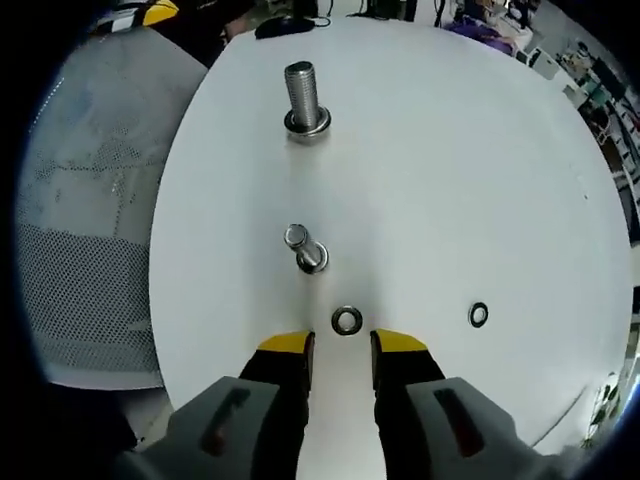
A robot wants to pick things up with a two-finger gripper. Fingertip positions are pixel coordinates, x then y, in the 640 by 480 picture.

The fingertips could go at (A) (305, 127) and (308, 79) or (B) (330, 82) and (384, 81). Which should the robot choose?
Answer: A

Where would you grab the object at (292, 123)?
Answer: [[274, 104], [335, 97]]

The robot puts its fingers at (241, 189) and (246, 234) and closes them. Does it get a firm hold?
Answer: No

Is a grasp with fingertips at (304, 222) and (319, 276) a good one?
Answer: Yes

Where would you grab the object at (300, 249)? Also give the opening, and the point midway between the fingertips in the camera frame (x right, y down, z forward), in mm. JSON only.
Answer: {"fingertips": [[281, 249], [335, 256]], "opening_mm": 28, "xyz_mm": [-13, 7, 107]}

